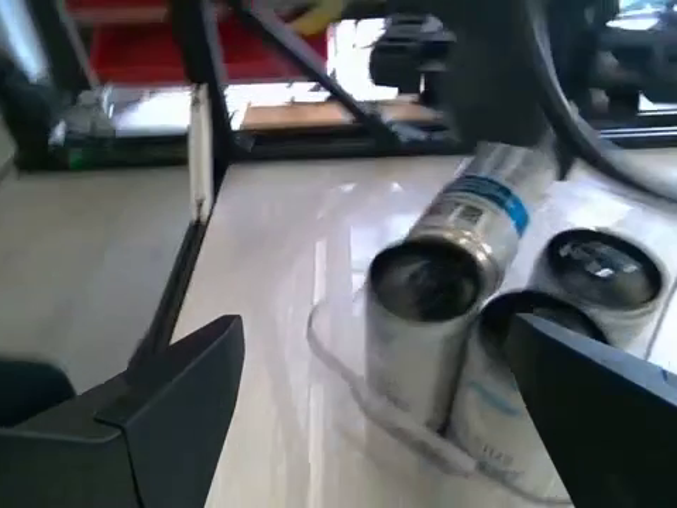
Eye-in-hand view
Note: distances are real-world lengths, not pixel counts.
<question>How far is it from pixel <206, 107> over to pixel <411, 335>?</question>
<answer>approx. 42.2 cm</answer>
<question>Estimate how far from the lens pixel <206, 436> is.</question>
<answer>approx. 8.4 cm</answer>
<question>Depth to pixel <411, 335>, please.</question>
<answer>approx. 23.0 cm</answer>
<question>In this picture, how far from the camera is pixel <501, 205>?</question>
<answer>approx. 23.6 cm</answer>
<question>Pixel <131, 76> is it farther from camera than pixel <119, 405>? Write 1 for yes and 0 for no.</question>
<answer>1</answer>
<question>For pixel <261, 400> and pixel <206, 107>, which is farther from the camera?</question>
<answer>pixel <206, 107></answer>
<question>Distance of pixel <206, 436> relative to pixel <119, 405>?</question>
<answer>approx. 2.5 cm</answer>
